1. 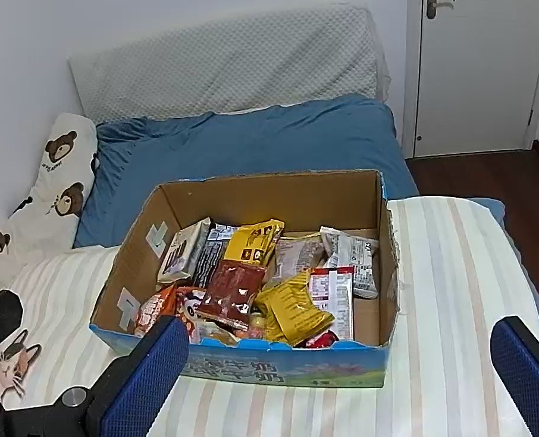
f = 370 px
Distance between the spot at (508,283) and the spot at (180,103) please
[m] about 1.55 m
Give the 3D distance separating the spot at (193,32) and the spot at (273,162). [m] about 0.73 m
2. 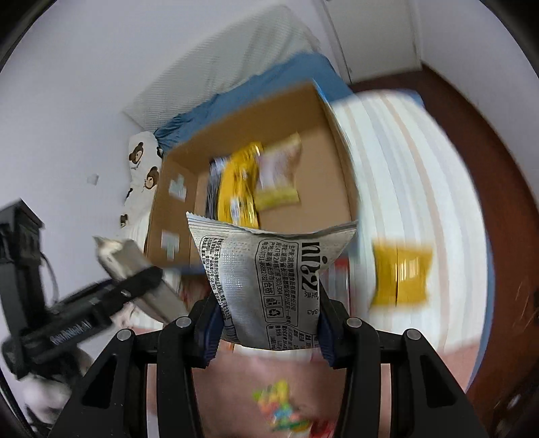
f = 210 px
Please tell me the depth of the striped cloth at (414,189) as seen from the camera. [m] about 0.23 m
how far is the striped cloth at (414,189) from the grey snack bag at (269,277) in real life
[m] about 0.26 m
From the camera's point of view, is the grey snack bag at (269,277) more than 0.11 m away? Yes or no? no
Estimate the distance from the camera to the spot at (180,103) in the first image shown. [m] about 1.61 m
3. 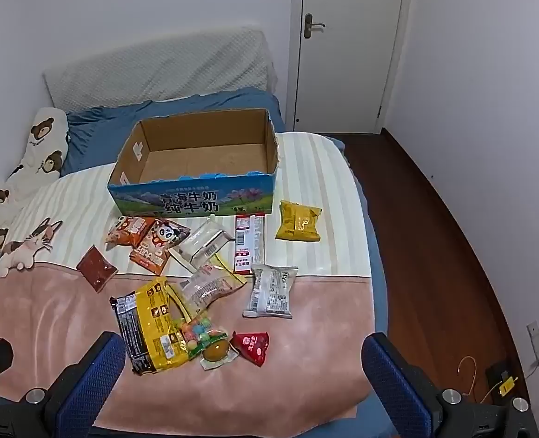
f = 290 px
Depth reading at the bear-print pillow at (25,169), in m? about 1.05 m
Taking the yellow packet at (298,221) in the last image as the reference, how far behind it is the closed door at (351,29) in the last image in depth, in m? about 1.02 m
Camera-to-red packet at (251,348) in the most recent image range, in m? about 0.40 m
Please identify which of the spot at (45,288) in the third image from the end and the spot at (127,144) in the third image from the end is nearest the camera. the spot at (45,288) in the third image from the end
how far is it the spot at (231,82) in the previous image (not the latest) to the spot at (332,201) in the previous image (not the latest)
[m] about 1.35 m
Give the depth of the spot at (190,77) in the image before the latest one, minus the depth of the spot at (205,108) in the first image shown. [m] -0.54 m
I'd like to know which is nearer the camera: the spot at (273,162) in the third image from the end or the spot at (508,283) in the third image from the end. the spot at (508,283) in the third image from the end
